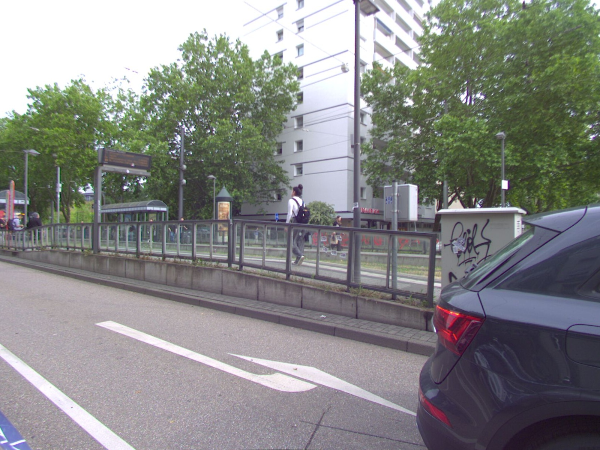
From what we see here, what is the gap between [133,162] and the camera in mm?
12001

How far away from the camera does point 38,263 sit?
14.0 meters

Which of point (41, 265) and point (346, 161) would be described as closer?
point (41, 265)

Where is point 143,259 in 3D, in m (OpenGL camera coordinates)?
(-3.95, -0.85, -9.30)

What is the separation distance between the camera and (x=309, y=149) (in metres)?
42.7

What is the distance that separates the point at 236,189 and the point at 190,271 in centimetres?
3014

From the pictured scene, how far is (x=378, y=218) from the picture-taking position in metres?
40.9

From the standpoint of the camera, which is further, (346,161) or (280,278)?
(346,161)

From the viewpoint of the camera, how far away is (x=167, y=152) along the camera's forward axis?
124 feet

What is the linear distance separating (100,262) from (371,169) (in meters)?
27.5

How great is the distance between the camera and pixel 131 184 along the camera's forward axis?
3562 centimetres

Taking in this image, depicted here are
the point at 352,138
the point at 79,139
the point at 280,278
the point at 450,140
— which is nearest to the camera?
the point at 352,138

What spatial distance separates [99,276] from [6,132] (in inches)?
2147

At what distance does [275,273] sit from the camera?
654 centimetres

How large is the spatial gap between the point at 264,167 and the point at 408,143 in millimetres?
15704

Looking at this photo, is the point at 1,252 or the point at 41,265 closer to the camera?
the point at 41,265

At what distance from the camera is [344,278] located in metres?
6.60

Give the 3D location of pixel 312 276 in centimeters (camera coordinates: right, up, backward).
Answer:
(20, -79, -595)

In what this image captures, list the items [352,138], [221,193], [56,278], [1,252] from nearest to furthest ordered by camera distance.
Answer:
[352,138], [56,278], [1,252], [221,193]

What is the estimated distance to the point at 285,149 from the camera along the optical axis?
148 feet

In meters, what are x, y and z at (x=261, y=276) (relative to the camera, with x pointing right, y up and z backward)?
(-0.67, -0.89, -6.55)

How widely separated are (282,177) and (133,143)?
15264 mm

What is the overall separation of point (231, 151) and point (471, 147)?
2019 cm
